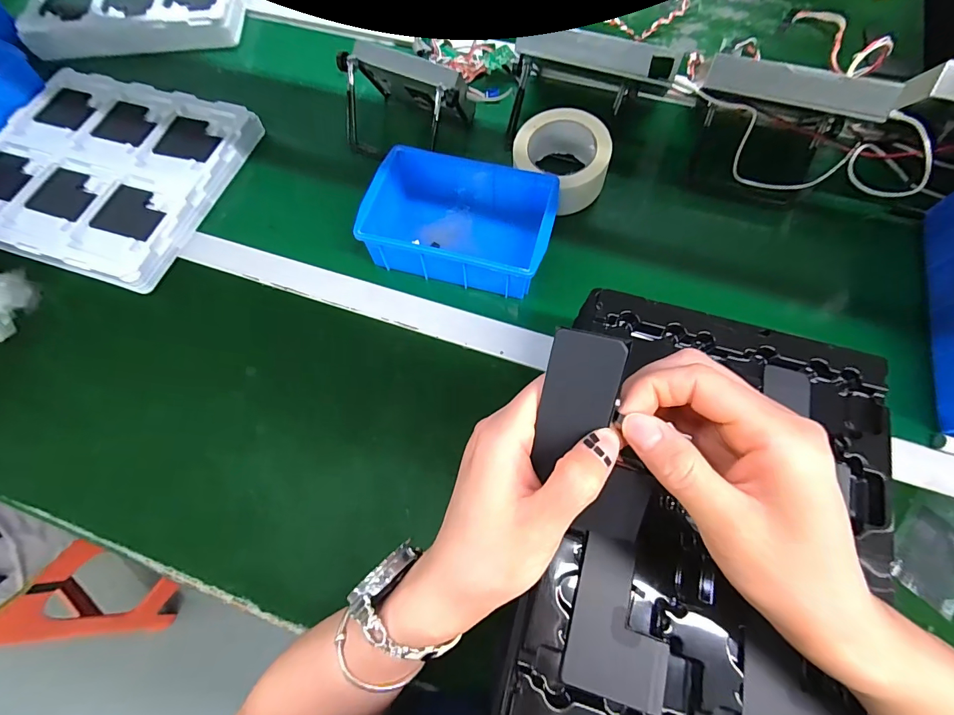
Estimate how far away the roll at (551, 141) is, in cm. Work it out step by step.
Edge pixels: (561, 107), (561, 216)
True span ~ 13.2 cm
Apparent span = 216 - 107 = 109 px
Focal length ~ 410 px
Depth = focal length * true span / apparent span = 410 * 13.2 / 109 = 49.7 cm
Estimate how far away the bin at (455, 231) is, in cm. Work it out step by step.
Edge pixels: (363, 197), (550, 239)
True span ~ 22.2 cm
Apparent span = sqrt((550 - 363)**2 + (239 - 197)**2) = 192 px
Depth = focal length * true span / apparent span = 410 * 22.2 / 192 = 47.4 cm
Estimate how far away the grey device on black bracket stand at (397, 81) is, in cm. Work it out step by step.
Edge pixels: (347, 103), (475, 103)
True span ~ 16.9 cm
Apparent span = 475 - 347 = 128 px
Depth = focal length * true span / apparent span = 410 * 16.9 / 128 = 54.1 cm
